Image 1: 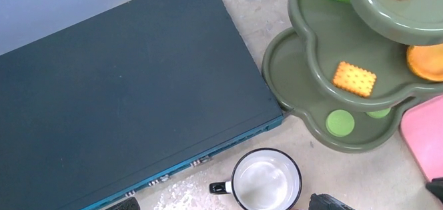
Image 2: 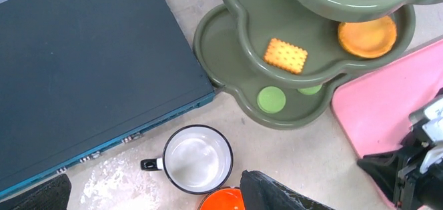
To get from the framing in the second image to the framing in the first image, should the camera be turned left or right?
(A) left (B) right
A
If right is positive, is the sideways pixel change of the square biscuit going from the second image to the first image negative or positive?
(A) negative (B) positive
B
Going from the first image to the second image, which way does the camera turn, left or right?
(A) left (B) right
B
